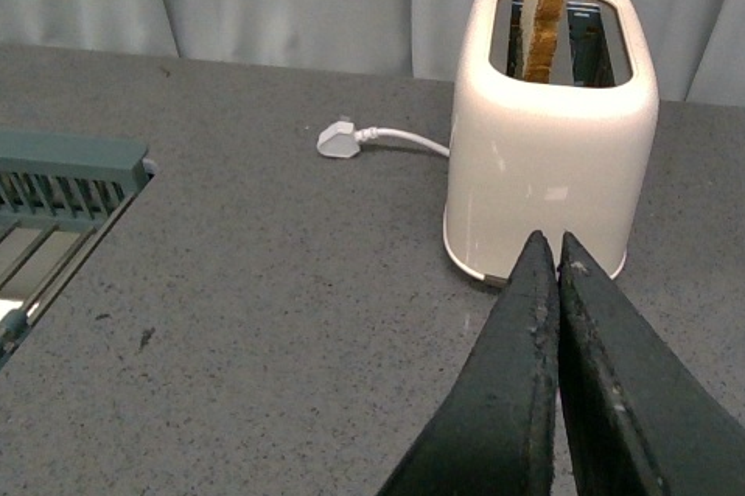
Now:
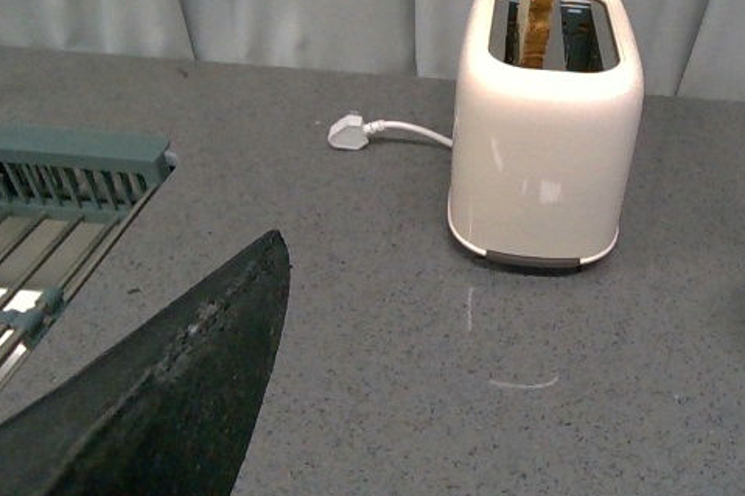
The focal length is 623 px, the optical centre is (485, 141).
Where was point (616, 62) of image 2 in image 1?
[628, 76]
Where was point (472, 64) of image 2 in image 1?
[471, 75]
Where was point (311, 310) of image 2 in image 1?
[295, 339]
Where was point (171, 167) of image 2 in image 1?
[150, 175]
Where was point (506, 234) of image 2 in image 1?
[506, 257]
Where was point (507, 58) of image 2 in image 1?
[510, 66]
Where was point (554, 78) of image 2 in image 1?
[561, 93]
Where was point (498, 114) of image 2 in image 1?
[499, 131]
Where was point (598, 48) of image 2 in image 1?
[607, 57]
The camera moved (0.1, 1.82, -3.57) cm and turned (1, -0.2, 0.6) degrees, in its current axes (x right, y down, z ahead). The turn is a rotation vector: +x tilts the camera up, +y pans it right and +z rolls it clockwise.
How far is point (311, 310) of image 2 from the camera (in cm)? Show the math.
Same point in image 1: (295, 339)
Lens distortion: small
With the camera's turn undone = (295, 339) rotated by (-1, 0.2, -0.6) degrees = (298, 353)
Parallax in y = 353 - 310 = 43 px
Pixels from centre = 353 - 141 = 212 px
Depth = (focal length * move down - pixels from centre * move ahead) / parallax = (623 * 1.82 - 212 * (-3.57)) / 43 = (1133.86 - (-756.84)) / 43 = 1890.7 / 43 = 44.0 cm
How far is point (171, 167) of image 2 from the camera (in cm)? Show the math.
Same point in image 1: (150, 175)
Lens distortion: small
With the camera's turn undone = (150, 175) rotated by (-1, 0.2, -0.6) degrees = (153, 189)
Parallax in y = 189 - 167 = 22 px
Pixels from centre = 189 - 141 = 48 px
Depth = (focal length * move down - pixels from centre * move ahead) / parallax = (623 * 1.82 - 48 * (-3.57)) / 22 = (1133.86 - (-171.36)) / 22 = 1305.22 / 22 = 59.3 cm
